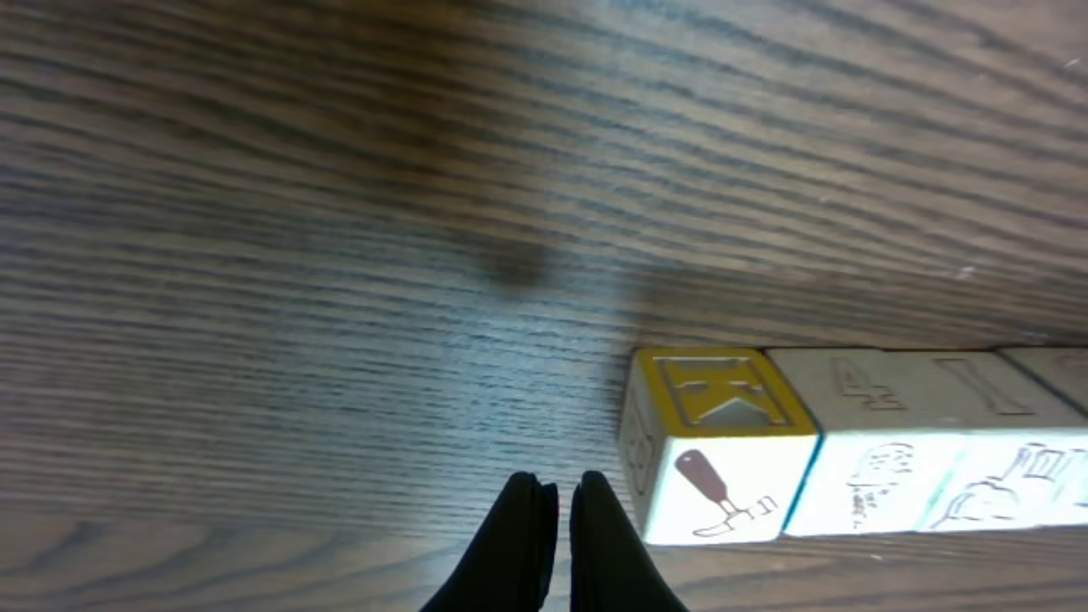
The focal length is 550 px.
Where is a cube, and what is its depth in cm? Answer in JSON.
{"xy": [719, 436], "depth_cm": 10.3}
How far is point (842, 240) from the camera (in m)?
0.116
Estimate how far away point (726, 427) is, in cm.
10.5
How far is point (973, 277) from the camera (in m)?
0.124
